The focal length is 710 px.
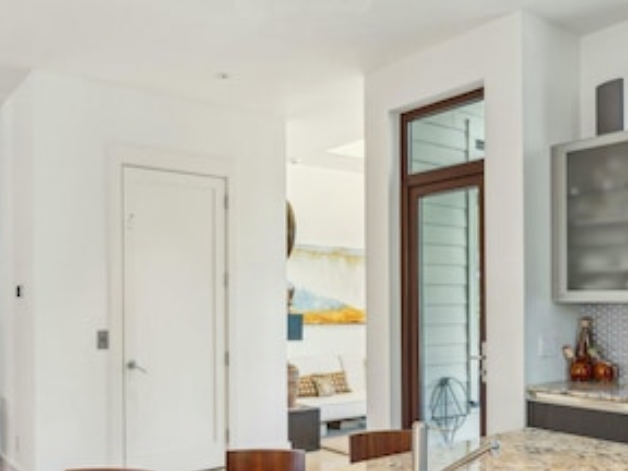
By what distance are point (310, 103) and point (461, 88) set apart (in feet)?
4.97

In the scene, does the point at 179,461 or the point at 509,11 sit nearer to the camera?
the point at 509,11

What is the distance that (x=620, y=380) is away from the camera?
378cm

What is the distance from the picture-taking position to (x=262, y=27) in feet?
13.1

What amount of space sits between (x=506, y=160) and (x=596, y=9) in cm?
89

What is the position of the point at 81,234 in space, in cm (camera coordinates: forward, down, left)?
(472, 0, 156)

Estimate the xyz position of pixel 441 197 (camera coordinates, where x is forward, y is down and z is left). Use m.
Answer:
(4.39, -0.22, -0.77)

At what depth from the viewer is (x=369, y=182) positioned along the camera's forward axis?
4744 mm

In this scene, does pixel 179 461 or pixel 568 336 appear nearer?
pixel 568 336

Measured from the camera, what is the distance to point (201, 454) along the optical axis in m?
5.08

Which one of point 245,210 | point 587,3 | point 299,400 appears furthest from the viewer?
point 299,400

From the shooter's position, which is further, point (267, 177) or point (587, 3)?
point (267, 177)

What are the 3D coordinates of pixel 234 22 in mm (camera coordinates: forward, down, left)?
(3921, -1126, 434)

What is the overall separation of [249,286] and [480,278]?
6.50ft

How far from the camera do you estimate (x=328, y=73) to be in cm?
476

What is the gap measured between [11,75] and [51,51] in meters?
0.57

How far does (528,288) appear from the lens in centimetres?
373

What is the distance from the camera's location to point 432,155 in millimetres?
4464

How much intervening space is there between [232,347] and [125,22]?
96.0 inches

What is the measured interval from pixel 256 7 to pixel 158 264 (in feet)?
6.66

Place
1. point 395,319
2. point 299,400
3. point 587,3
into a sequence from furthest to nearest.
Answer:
point 299,400 > point 395,319 > point 587,3

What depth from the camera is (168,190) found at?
512 centimetres

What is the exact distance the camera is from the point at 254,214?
5518 mm
